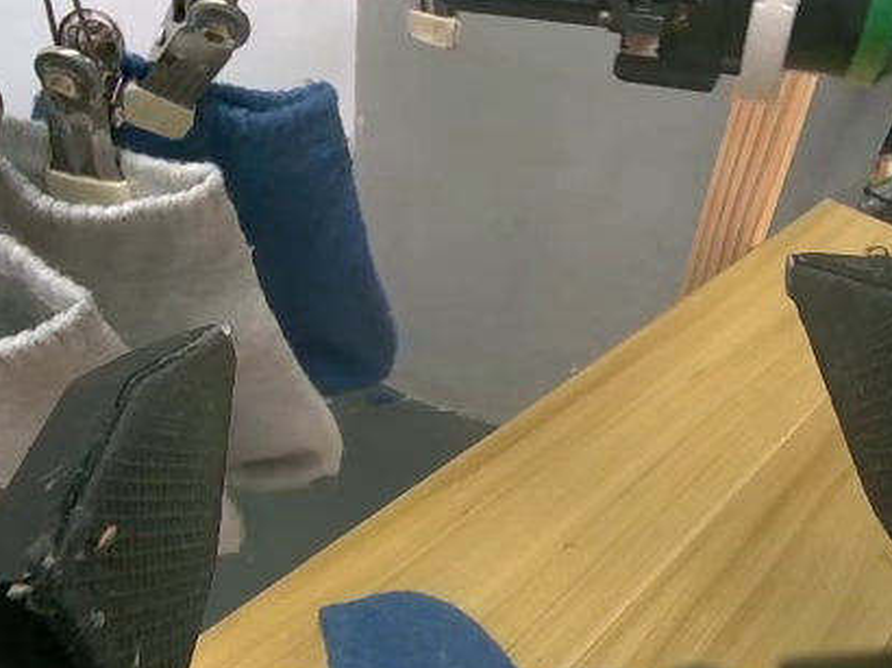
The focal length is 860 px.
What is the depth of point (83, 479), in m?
0.068
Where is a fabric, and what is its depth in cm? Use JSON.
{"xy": [401, 647], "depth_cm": 30.1}
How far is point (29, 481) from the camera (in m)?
0.069
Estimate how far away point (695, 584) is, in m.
0.346
